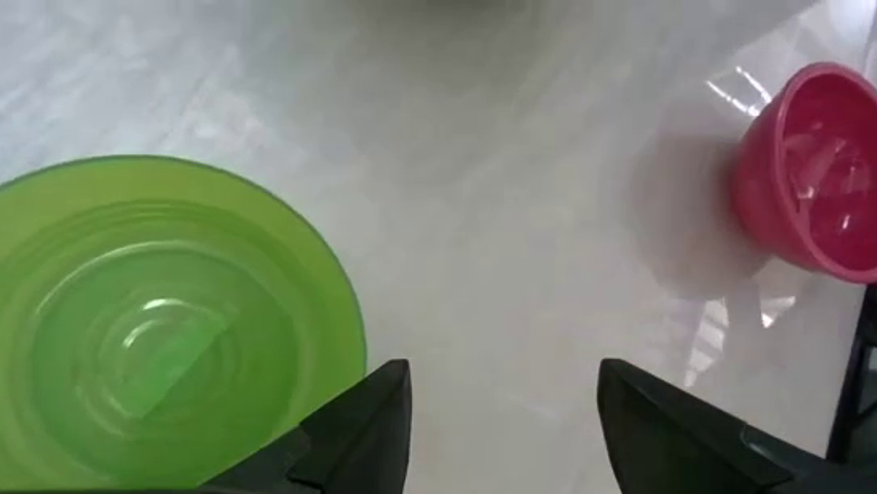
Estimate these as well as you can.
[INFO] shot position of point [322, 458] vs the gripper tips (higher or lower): lower
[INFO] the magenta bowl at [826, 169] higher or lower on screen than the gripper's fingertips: higher
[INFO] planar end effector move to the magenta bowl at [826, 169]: 20.4 cm right, 2.1 cm up
